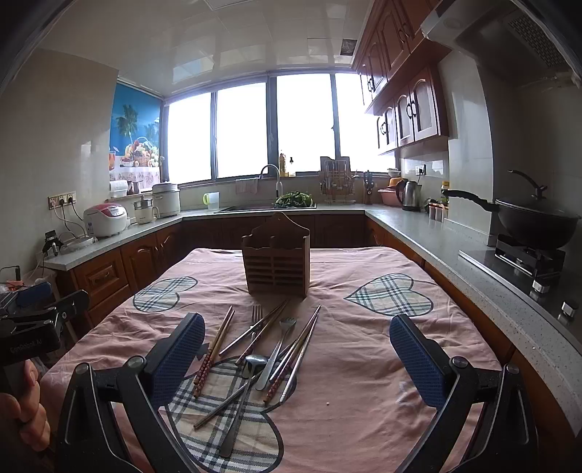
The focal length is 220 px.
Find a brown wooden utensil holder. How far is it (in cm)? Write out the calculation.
Location: (278, 262)
Edge pixels: (275, 213), (275, 294)
Span in pixels = 294 - 213 = 81 px
True span ≈ 19.1 cm
Distance from the camera = focal length * true span / span in pixels = 220 * 19.1 / 81 = 51.9 cm
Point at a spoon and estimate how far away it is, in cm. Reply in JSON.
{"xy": [239, 401], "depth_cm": 23.3}
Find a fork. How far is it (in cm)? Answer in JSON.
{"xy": [256, 320], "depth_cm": 41.4}
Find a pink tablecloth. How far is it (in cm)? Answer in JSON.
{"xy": [349, 349], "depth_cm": 31.8}
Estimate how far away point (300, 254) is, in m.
0.473
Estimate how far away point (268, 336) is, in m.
0.366
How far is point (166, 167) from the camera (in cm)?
222.7
